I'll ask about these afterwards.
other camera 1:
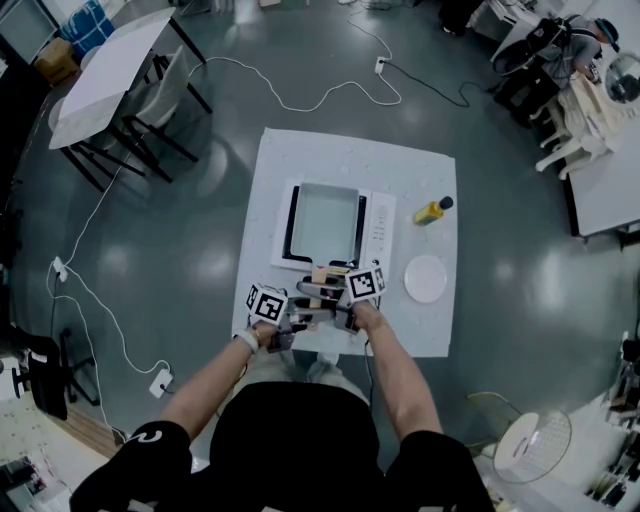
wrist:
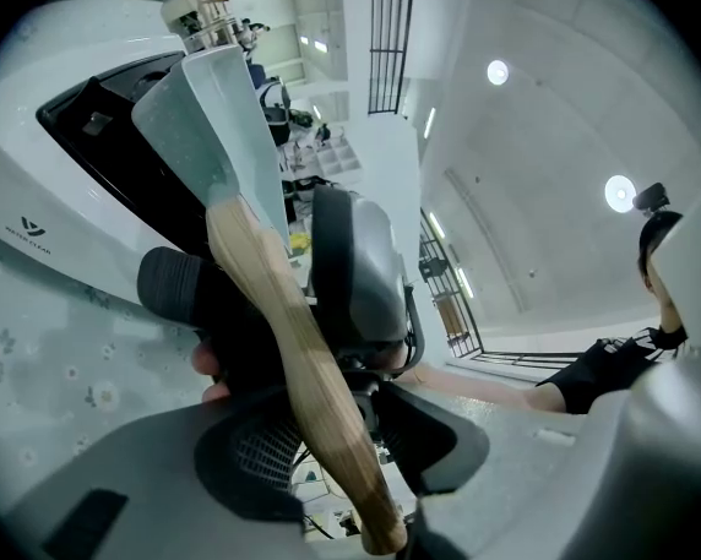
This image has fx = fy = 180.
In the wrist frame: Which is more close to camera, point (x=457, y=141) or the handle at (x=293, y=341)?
The handle at (x=293, y=341).
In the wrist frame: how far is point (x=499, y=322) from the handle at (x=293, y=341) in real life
~20.6 feet.
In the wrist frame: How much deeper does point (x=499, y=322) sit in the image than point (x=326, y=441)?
~14.4 feet.
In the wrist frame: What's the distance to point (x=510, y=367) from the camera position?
~6.6 feet.
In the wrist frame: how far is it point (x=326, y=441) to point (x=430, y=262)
~16.2 feet.
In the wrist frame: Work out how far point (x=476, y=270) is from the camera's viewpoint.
~16.4 feet.
